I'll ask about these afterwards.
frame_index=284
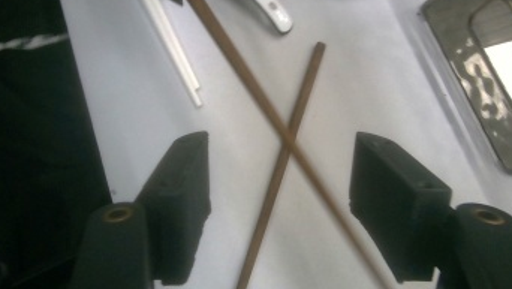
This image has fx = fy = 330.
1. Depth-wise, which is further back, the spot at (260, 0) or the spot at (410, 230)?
spot at (260, 0)
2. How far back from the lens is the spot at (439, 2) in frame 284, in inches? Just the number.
9.6
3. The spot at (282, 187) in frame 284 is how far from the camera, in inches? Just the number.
8.4
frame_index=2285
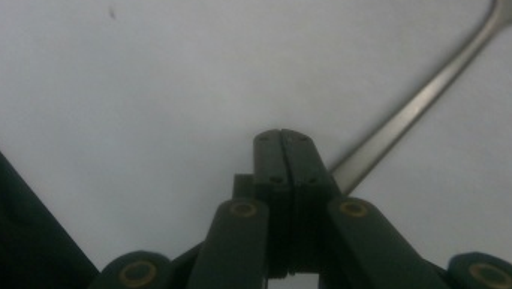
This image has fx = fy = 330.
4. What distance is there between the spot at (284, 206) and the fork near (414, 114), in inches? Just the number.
2.4
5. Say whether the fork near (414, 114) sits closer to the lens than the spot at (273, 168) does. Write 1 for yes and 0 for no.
0
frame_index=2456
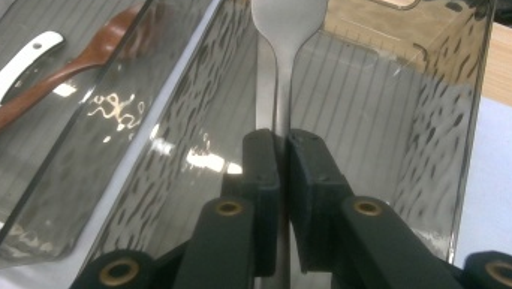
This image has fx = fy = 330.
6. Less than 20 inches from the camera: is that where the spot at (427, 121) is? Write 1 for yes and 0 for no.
1
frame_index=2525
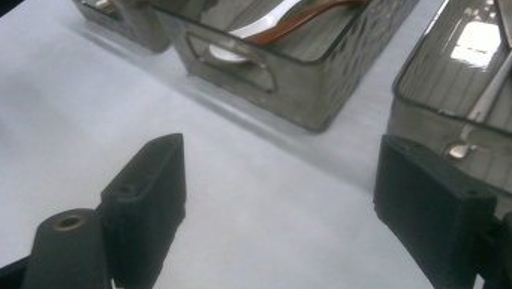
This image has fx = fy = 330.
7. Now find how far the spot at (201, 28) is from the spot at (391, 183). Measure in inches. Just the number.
7.0
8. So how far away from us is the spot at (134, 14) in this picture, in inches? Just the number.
11.6
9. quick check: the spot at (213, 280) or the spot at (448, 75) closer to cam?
spot at (213, 280)
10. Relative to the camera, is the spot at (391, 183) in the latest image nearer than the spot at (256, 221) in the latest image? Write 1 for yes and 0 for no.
1
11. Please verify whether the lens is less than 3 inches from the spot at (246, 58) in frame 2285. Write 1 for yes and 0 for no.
0
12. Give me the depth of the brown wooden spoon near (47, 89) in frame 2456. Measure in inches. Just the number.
8.9
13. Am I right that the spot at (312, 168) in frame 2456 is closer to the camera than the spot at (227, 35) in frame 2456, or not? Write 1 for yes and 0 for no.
1
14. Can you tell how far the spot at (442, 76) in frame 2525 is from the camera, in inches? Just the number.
9.8
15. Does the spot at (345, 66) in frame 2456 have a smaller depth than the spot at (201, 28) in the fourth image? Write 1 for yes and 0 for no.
0
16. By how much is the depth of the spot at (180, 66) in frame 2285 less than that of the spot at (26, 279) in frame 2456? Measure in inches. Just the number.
4.0
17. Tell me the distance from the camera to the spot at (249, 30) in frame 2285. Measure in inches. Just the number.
4.2
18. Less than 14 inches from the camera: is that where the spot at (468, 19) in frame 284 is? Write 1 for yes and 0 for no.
1
